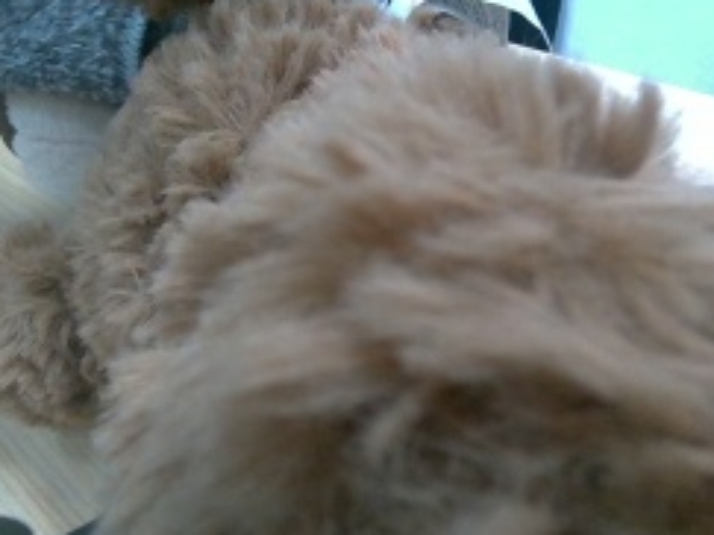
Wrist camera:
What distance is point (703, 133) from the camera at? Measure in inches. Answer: 15.2 inches
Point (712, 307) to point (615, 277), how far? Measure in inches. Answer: 0.4 inches
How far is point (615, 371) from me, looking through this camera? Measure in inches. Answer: 2.3 inches
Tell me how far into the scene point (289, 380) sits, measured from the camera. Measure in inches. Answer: 2.5 inches
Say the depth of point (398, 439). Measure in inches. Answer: 2.4 inches
